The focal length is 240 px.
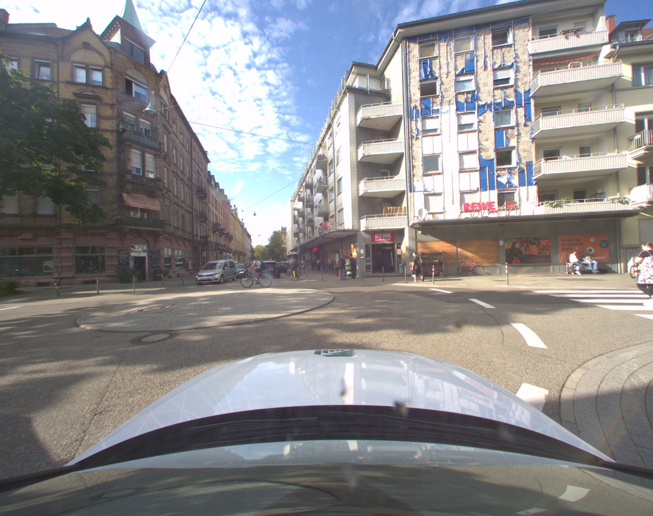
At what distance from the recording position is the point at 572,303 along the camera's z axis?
7.11 meters

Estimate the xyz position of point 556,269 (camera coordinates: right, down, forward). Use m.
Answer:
(14.65, 0.84, 15.90)

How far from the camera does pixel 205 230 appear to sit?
40.1 meters

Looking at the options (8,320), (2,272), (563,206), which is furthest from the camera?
(2,272)

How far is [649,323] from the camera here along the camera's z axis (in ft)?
16.5

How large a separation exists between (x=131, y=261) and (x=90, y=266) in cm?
264

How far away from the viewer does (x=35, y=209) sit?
18319 mm

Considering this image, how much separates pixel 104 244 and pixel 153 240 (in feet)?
10.7

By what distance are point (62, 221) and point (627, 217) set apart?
129 feet

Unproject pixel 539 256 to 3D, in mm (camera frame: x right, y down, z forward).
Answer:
(13722, -28, 16078)

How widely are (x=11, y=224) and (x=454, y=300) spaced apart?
29515 mm

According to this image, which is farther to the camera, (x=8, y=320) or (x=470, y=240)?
(x=470, y=240)

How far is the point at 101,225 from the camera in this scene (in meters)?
19.2

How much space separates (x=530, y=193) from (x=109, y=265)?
31256 mm

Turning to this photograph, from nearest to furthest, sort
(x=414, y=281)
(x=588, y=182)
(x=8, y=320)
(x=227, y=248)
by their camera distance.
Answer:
(x=8, y=320) → (x=414, y=281) → (x=588, y=182) → (x=227, y=248)

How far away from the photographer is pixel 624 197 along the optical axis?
14.6 metres

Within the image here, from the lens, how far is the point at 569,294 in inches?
342

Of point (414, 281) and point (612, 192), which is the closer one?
point (414, 281)

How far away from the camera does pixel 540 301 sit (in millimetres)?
7533

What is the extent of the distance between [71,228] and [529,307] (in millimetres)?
28178

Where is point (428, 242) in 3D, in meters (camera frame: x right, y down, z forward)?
(6.82, -0.99, 17.19)

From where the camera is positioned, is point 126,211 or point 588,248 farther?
point 126,211

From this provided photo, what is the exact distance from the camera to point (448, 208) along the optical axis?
17150 millimetres
